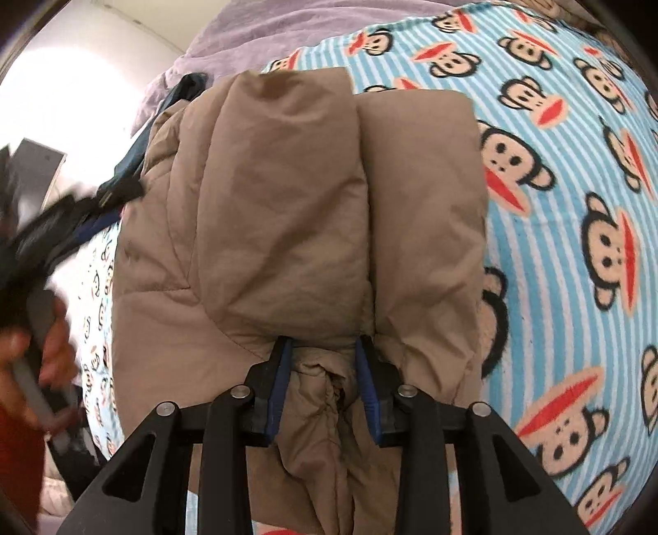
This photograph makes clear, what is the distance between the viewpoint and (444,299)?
0.082 metres

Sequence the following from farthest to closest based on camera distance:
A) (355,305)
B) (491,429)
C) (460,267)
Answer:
(355,305)
(460,267)
(491,429)

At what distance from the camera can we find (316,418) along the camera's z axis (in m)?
0.100

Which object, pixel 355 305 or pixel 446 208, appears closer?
pixel 446 208

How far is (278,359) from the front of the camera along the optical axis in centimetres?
9.4

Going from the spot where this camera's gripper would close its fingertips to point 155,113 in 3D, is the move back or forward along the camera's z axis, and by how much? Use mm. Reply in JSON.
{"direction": "forward", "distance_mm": 450}

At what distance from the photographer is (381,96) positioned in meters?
0.091

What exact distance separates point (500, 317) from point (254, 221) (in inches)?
5.61

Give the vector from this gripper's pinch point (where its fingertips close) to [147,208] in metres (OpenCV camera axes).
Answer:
(-0.129, -0.089, 0.019)

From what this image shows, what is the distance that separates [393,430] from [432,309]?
44mm

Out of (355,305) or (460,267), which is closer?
(460,267)

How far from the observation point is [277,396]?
3.11 inches

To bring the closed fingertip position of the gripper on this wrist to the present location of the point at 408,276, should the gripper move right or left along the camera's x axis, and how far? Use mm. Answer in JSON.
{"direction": "right", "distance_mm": 30}

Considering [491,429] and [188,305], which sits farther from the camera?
[188,305]

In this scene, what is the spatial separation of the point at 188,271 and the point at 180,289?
0.51 inches

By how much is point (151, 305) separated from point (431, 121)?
0.586 feet

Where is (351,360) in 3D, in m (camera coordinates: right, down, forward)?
(0.013, 0.036, 0.111)

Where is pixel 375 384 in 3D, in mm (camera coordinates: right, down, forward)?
(18, 35, 80)

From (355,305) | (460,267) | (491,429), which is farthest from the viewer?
(355,305)

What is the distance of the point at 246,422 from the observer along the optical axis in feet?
0.212

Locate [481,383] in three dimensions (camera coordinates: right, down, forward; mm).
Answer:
(93, 60, 118)

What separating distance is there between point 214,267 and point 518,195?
19.1cm

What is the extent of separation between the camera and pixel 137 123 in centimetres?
61.2

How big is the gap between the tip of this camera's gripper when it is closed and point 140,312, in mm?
120

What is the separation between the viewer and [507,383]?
0.109 meters

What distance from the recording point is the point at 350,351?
113 millimetres
